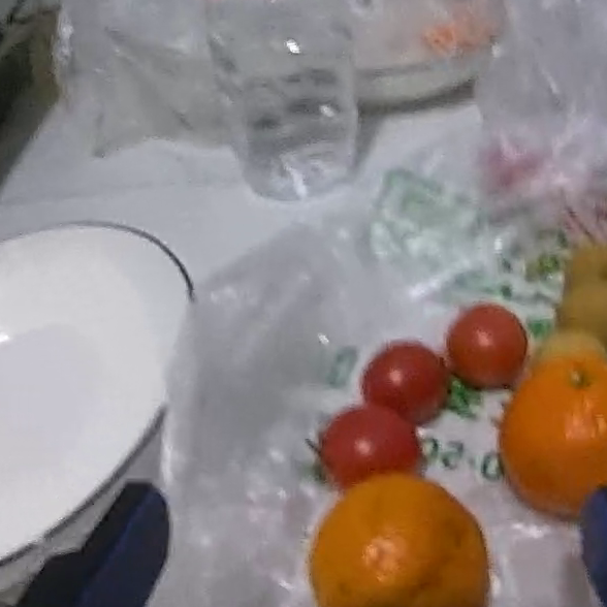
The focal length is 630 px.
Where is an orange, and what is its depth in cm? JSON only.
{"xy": [401, 558], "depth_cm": 12.8}
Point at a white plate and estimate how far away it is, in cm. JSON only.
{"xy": [4, 395], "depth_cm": 22.0}
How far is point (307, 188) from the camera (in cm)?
31.1
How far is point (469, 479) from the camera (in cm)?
18.6
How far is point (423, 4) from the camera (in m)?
0.347
